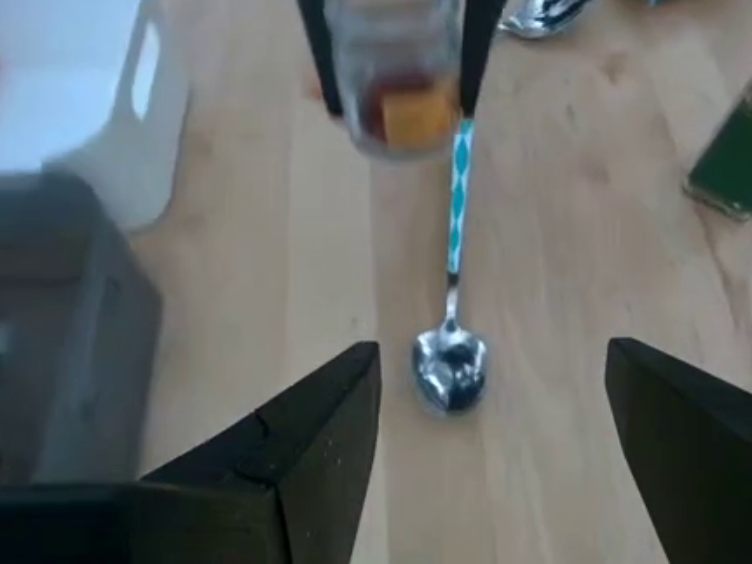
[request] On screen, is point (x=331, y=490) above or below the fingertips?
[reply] In the photo, point (x=331, y=490) is below the fingertips.
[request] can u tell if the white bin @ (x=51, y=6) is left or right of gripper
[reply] Should be left.
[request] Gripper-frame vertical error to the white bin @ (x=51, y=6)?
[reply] A correction of 8.2 centimetres up.
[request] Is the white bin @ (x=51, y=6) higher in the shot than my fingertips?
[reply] Yep.
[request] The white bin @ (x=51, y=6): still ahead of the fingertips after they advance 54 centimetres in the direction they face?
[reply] Nope
